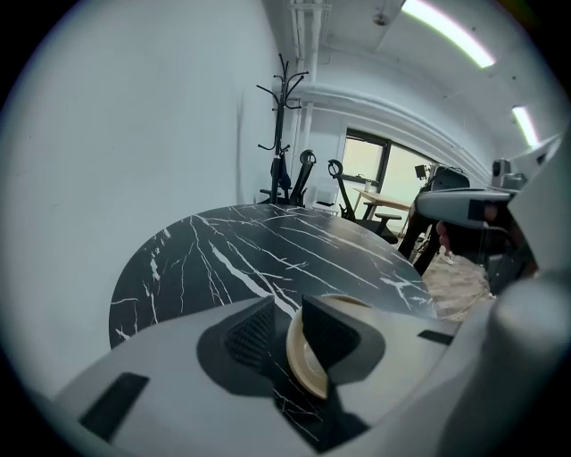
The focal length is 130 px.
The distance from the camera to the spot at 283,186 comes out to 1085 mm.
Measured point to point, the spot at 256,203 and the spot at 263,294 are 1526 mm apart.
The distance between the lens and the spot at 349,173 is 2290 mm.
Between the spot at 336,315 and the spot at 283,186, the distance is 1094 mm.
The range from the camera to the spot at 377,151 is 2047 mm.
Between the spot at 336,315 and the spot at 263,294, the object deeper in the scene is the spot at 263,294.
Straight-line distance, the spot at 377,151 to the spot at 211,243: 3022 mm.
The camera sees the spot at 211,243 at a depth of 327 mm.
